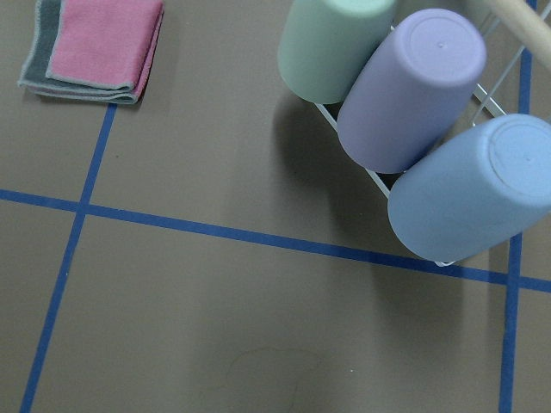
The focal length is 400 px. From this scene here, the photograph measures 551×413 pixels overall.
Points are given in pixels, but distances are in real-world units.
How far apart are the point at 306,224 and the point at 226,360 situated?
14.0 centimetres

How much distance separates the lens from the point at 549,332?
328mm

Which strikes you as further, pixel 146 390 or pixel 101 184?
pixel 101 184

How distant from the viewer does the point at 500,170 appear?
199mm

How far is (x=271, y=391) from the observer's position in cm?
33.8

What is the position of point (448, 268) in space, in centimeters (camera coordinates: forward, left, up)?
(34.5, -15.1, -5.6)

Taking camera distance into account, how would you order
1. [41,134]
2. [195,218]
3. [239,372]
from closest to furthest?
1. [239,372]
2. [195,218]
3. [41,134]

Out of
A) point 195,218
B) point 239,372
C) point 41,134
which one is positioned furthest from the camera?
point 41,134

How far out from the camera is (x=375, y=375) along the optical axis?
333 millimetres

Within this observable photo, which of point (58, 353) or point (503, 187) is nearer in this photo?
point (503, 187)

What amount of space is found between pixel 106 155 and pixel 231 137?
12.8cm

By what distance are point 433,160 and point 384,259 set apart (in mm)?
134

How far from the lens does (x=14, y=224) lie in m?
0.392

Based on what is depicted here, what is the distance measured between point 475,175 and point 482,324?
0.188 metres

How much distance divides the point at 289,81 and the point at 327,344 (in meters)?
0.224

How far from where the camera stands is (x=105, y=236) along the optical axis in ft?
1.248

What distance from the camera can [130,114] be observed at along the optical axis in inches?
15.97

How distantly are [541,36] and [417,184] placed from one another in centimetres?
10.1

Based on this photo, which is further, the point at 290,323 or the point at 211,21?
the point at 211,21

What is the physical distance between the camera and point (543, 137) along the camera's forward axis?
0.203 metres

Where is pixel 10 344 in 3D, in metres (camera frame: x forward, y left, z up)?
(0.367, 0.246, -0.130)

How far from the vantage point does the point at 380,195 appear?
364 millimetres

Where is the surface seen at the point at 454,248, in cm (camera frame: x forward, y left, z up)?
(25.2, -11.3, -2.7)
